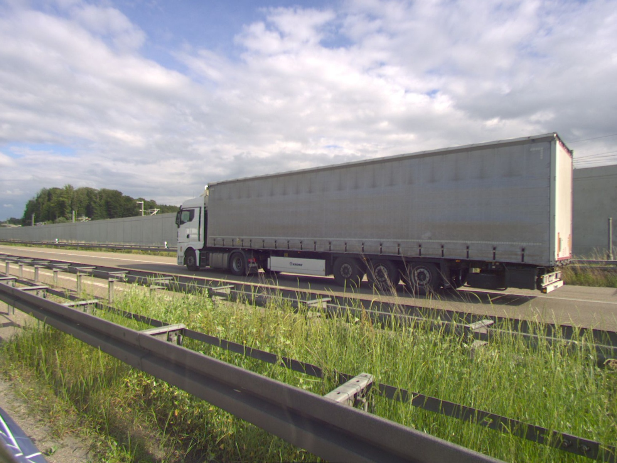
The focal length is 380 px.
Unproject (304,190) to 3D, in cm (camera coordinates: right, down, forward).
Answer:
(-14, -144, 1368)

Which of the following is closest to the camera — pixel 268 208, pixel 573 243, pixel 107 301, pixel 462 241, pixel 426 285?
pixel 573 243

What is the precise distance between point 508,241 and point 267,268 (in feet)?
28.3

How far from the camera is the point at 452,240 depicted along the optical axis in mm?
10183

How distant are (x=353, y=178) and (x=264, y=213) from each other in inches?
168

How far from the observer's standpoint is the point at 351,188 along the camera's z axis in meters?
12.4

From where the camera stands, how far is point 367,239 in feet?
39.0

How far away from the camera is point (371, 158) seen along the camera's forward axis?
11.8 meters

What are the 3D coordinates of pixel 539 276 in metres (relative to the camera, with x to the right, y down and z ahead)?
(6.39, 1.21, 10.66)

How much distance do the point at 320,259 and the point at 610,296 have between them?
8.61 metres

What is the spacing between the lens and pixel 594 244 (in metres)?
8.19

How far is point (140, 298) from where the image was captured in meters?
9.73

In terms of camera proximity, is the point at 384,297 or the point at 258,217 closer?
the point at 384,297

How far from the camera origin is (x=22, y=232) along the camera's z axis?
252 ft

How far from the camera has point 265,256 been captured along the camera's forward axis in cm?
1521

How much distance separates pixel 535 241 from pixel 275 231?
28.1ft

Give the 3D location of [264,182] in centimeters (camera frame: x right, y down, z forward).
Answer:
(-173, -188, 1506)

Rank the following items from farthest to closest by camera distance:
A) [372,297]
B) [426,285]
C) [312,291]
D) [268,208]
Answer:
[268,208], [426,285], [312,291], [372,297]

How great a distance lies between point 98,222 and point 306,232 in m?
55.1

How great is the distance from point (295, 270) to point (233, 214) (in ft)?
12.6

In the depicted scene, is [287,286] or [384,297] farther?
[287,286]

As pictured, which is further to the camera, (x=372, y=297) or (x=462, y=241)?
(x=372, y=297)

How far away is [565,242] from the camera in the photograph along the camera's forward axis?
8554 millimetres
